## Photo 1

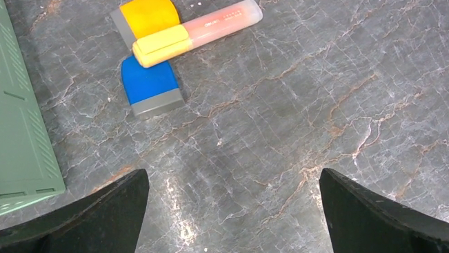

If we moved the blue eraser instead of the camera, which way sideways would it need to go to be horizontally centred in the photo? right
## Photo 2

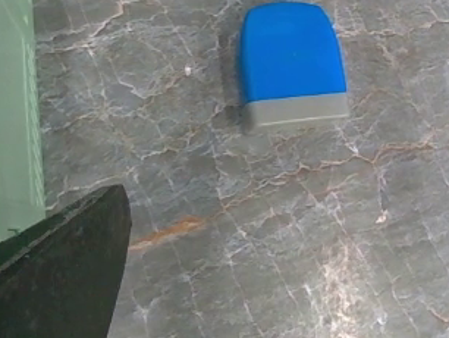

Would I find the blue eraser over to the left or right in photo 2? right
